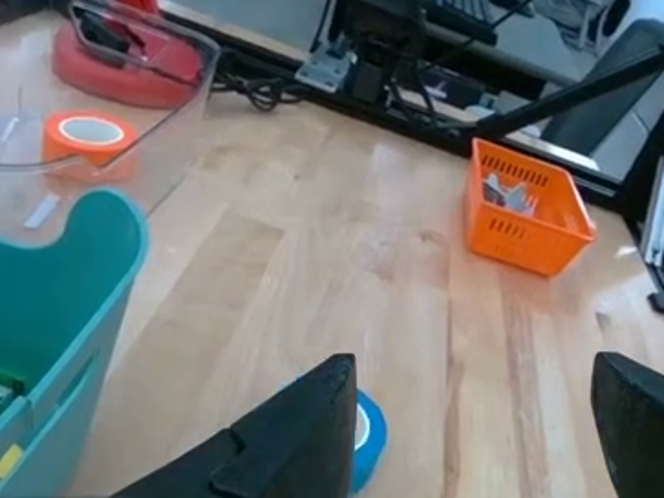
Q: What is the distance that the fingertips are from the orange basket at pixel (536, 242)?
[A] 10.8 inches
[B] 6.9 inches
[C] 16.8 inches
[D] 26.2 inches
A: C
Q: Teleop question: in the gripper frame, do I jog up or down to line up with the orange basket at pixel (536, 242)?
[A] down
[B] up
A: A
